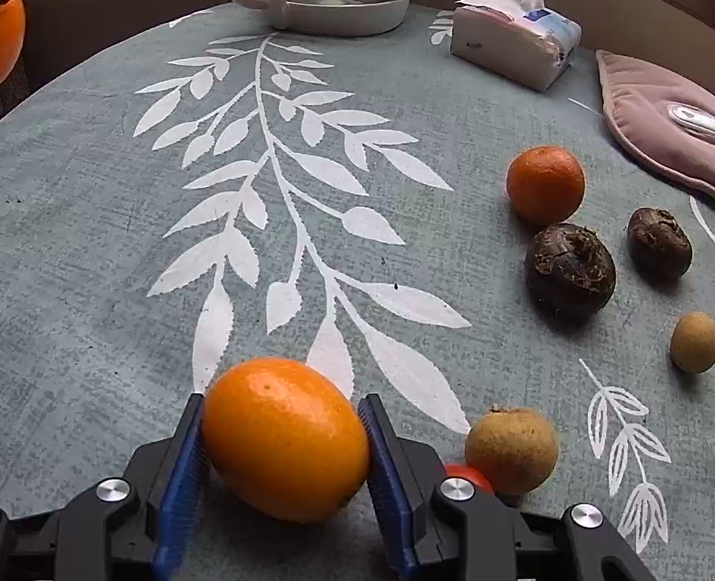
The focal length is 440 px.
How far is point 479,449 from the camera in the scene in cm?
11.4

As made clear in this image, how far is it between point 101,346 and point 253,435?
0.263 ft

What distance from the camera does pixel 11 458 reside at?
10.3 cm

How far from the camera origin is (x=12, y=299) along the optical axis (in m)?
0.142

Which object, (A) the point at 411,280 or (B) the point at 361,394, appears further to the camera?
(A) the point at 411,280

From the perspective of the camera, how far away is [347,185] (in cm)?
20.6

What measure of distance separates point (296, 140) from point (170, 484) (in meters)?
0.193

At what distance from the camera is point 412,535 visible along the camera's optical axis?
0.230ft

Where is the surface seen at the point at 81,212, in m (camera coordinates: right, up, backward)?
(-0.129, 0.038, -0.178)

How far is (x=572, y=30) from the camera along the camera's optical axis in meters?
0.328

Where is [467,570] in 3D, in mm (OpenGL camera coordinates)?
(19, -43, -58)

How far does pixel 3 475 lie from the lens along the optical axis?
9.8cm

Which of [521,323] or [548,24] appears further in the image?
[548,24]

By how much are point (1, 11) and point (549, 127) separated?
0.971ft

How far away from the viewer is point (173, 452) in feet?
0.278

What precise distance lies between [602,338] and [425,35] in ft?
1.100

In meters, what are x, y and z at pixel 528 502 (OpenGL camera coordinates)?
(0.056, -0.065, -0.120)

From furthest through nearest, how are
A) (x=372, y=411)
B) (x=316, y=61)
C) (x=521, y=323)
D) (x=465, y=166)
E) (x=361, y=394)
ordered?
(x=316, y=61)
(x=465, y=166)
(x=521, y=323)
(x=361, y=394)
(x=372, y=411)

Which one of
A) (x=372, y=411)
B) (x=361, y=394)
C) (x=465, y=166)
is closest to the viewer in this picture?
(x=372, y=411)

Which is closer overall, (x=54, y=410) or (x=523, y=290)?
(x=54, y=410)

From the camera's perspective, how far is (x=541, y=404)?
0.143 meters

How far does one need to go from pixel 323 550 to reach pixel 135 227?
0.152 m

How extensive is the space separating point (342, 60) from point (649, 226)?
23.7 cm
